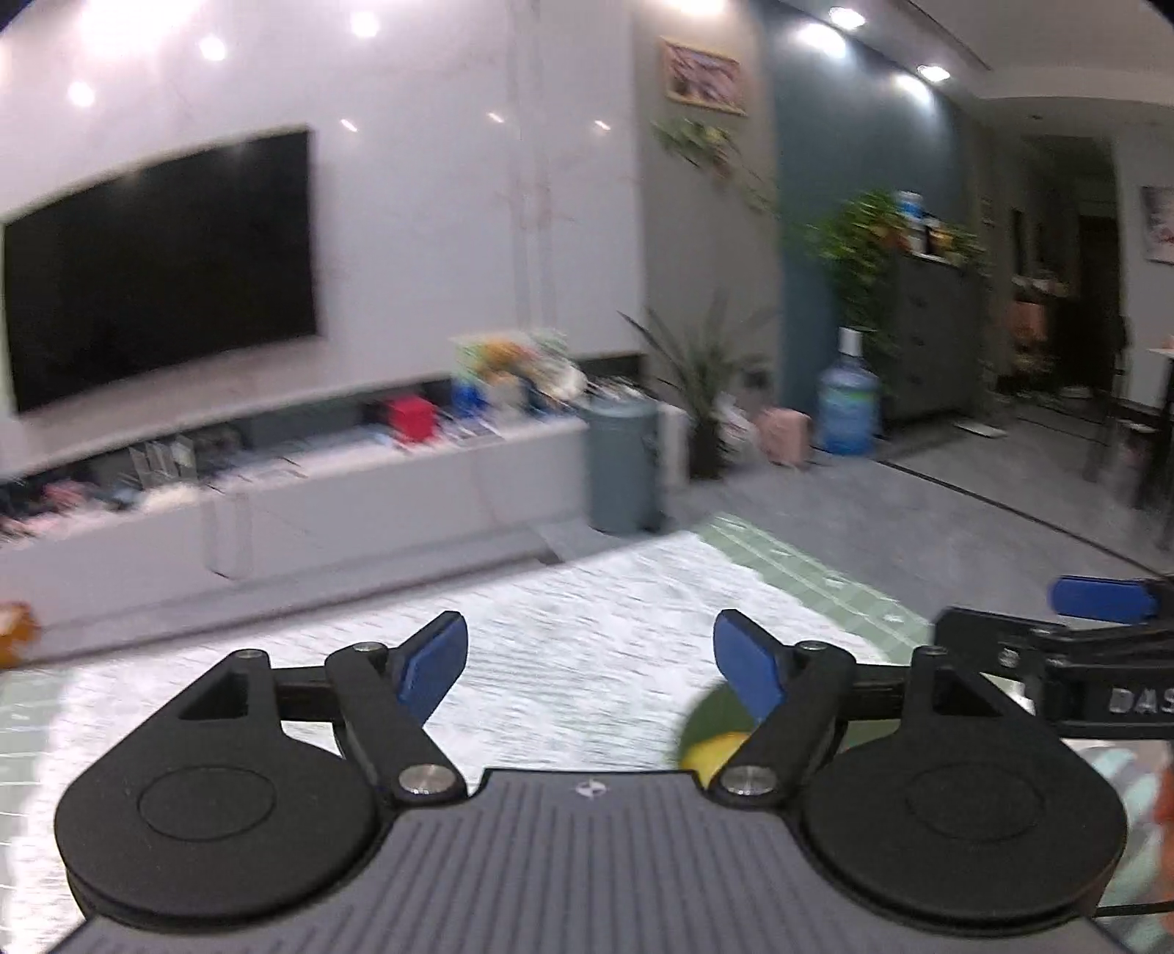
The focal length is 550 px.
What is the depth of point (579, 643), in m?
0.55
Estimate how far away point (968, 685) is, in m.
0.07
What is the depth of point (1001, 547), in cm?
143.3
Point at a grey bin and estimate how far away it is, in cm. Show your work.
Location: (621, 425)
Endpoints: (588, 465), (658, 464)
Span in pixels = √((658 − 588)² + (465 − 464)²) = 70 px
True span ≈ 21.7 cm
Depth = focal length × true span ÷ span in pixels = 550 × 21.7 ÷ 70 = 170.5 cm
